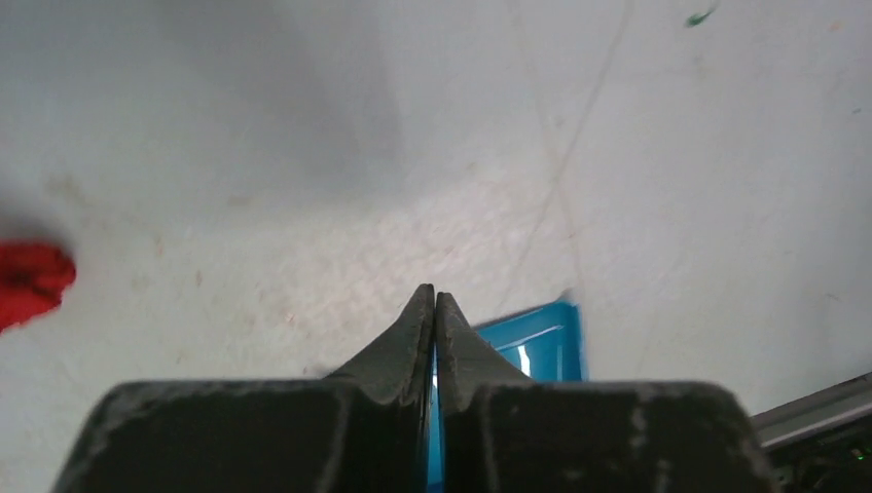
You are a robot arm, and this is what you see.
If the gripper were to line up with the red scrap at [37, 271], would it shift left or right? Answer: left
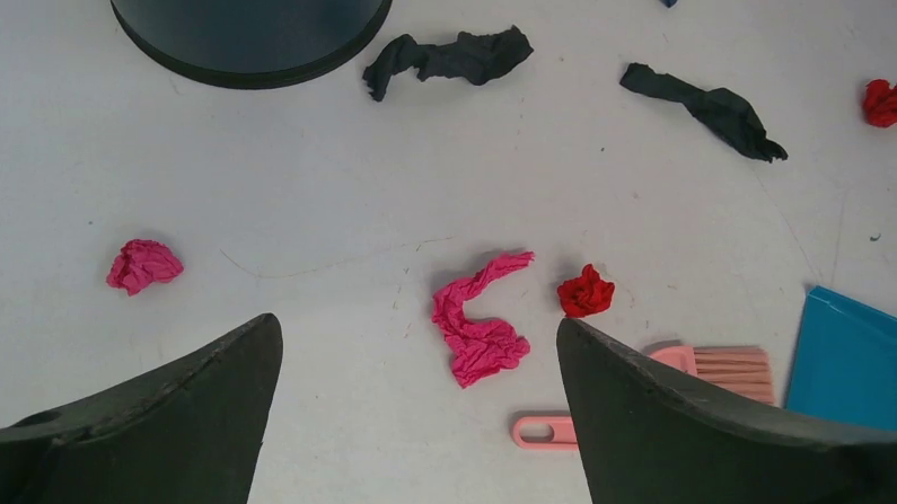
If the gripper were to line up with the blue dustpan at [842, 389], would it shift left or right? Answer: right
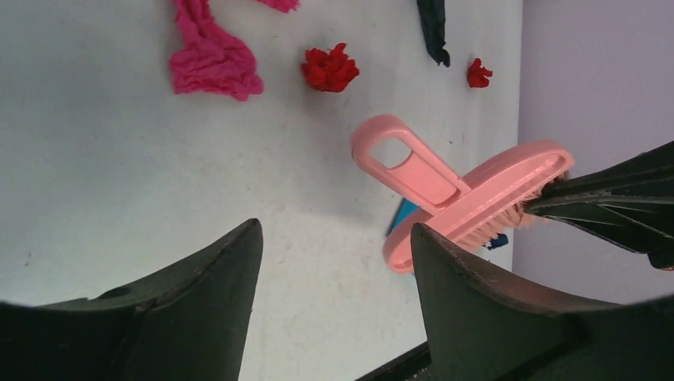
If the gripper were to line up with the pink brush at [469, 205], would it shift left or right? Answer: right
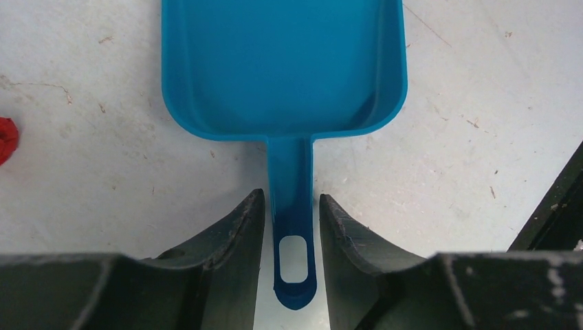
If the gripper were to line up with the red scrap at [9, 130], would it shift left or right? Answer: left
